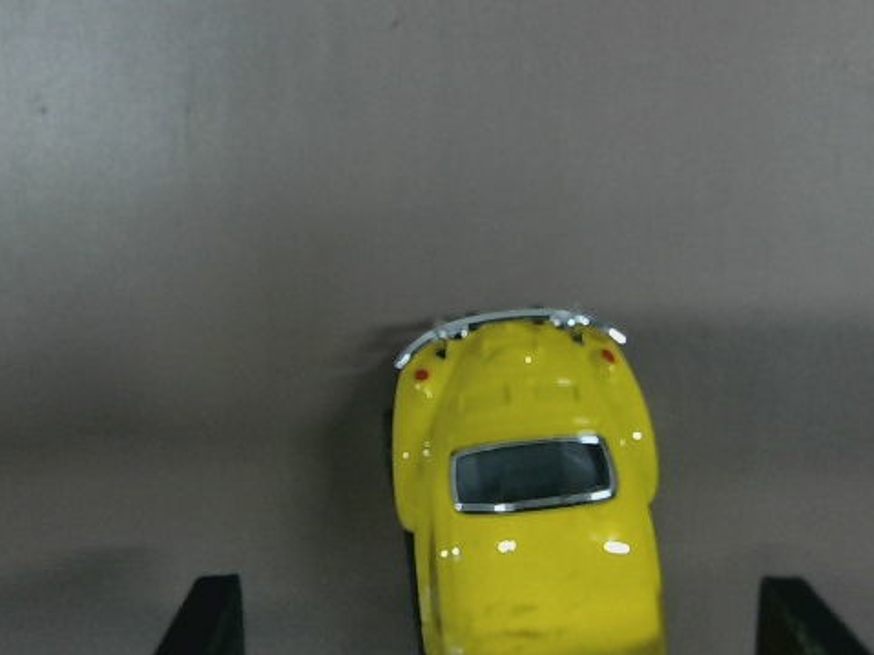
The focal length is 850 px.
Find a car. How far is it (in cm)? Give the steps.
Location: (520, 436)
Edge pixels: (405, 529), (649, 516)
Size in pixels = sqrt((649 - 405)^2 + (529 - 516)^2) = 244 px
True size ≈ 4.1 cm
Depth = focal length * true size / size in pixels = 850 * 4.1 / 244 = 14.3 cm
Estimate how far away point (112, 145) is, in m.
0.162
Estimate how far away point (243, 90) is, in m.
0.161
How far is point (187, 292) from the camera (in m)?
0.166
